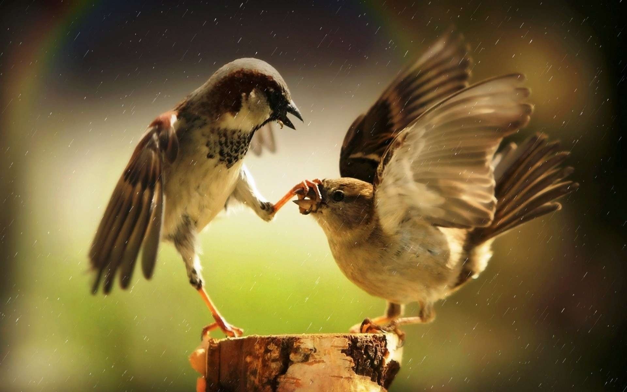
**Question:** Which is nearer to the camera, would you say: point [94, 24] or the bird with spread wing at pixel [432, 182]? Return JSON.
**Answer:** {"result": "bird with spread wing at pixel [432, 182]"}

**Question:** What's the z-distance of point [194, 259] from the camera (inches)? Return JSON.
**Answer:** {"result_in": 10.6}

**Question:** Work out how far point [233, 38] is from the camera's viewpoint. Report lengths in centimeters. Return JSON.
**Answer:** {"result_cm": 37.5}

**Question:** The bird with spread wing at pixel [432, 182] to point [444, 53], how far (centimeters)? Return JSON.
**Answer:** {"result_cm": 6.6}

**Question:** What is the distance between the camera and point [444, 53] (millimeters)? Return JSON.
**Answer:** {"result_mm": 308}

